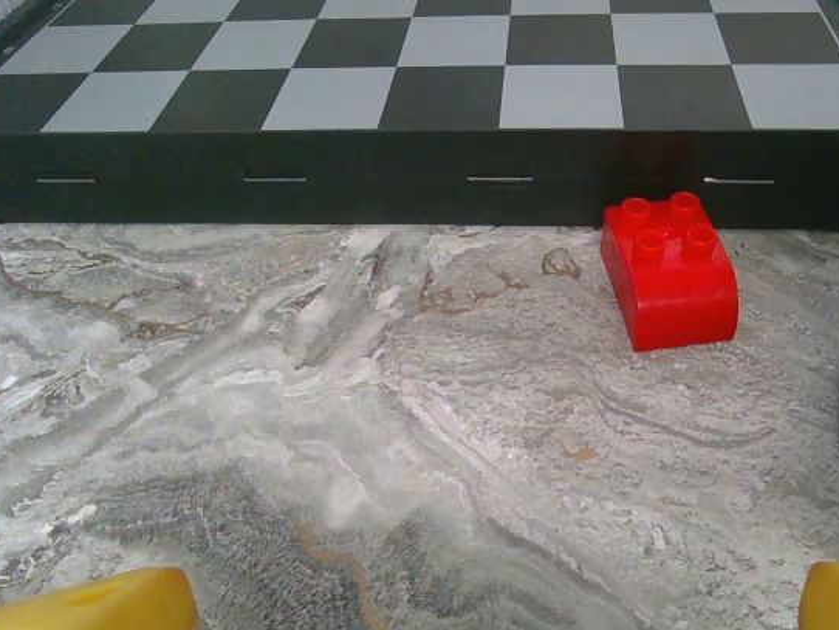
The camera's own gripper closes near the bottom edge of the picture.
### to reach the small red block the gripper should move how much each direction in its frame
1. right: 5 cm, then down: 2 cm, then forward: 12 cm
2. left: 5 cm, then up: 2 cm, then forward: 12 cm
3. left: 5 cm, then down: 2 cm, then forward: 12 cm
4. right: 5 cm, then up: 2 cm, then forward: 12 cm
4

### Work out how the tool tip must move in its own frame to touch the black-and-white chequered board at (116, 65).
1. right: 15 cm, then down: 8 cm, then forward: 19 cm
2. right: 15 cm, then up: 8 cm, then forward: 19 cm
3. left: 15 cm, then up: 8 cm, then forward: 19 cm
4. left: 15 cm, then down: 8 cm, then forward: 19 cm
3

